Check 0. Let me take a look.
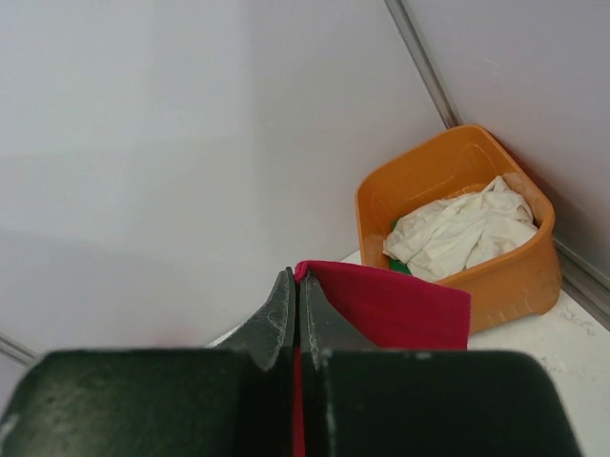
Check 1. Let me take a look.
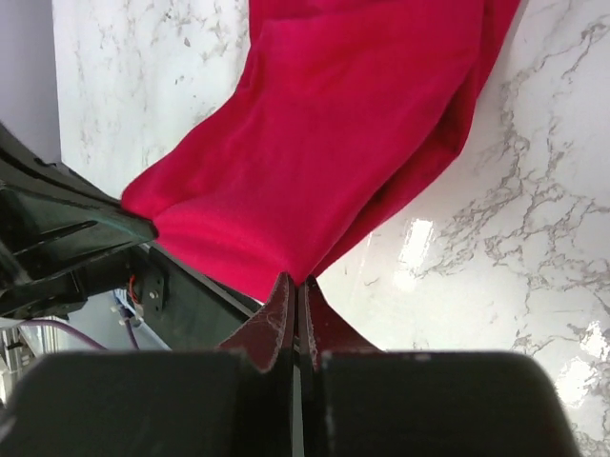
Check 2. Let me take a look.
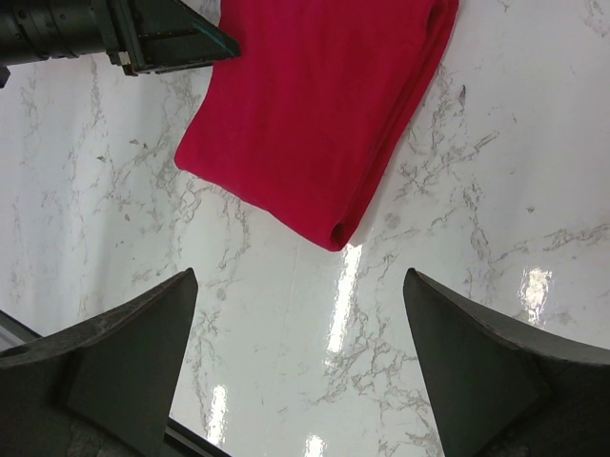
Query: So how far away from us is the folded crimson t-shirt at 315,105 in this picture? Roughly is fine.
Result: About 291 mm
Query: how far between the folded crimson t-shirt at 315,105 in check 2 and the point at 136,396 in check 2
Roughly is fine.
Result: About 246 mm
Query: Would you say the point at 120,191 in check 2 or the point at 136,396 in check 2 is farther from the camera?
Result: The point at 120,191 in check 2
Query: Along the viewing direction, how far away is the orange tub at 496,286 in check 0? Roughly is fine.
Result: About 498 mm
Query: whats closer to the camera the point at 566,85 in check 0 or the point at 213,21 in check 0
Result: The point at 566,85 in check 0
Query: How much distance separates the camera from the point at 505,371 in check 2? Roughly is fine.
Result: About 76 mm
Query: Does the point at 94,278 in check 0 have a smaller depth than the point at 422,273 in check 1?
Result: No
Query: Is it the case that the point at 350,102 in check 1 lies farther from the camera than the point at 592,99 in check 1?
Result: Yes
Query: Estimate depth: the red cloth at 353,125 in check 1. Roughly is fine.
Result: About 232 mm
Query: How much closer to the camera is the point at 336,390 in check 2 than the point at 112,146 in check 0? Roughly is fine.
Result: 403 mm
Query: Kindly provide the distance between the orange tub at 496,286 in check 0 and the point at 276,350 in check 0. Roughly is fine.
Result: About 503 mm
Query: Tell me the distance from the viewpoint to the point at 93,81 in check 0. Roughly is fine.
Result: About 670 mm
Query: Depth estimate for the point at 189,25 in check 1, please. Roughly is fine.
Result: About 351 mm
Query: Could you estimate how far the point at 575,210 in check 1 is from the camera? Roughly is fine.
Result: About 186 mm
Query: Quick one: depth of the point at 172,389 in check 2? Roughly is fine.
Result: About 124 mm
